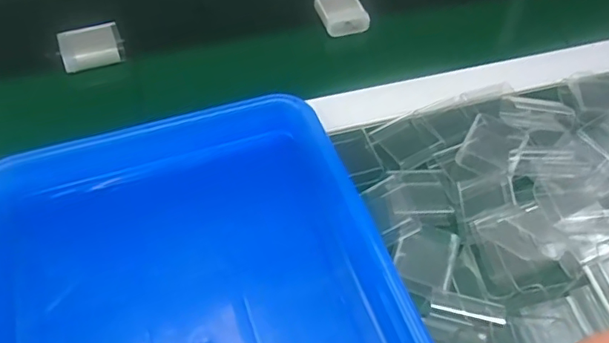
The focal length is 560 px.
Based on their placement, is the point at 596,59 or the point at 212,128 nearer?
the point at 212,128

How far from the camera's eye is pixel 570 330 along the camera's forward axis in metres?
0.36

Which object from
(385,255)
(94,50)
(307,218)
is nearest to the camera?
(385,255)

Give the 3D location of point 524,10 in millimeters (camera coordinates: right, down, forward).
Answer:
(483, -354, 1195)

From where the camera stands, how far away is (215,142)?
1.437 feet

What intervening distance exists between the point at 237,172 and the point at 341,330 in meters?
0.14

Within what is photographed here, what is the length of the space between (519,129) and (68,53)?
383 millimetres

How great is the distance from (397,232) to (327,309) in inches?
3.05

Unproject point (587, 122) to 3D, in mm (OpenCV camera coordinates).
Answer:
(227, -39, 441)

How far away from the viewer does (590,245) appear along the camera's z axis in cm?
38.9

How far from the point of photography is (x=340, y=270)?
1.237 feet

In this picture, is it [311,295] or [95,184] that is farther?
[95,184]

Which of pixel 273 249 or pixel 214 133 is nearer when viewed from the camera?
pixel 273 249

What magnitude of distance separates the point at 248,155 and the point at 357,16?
19.4cm

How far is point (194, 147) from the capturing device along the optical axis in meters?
0.44

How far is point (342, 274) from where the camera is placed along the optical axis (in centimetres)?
37.6

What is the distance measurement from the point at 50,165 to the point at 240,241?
146 mm

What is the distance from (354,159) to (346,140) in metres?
0.02

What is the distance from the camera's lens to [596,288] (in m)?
0.35

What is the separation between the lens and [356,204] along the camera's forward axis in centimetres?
38.5

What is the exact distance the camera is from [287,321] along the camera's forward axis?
1.200 feet

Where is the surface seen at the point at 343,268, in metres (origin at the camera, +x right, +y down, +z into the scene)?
(0.026, 0.064, 0.377)

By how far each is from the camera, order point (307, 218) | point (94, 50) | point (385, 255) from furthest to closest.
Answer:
point (94, 50) > point (307, 218) > point (385, 255)
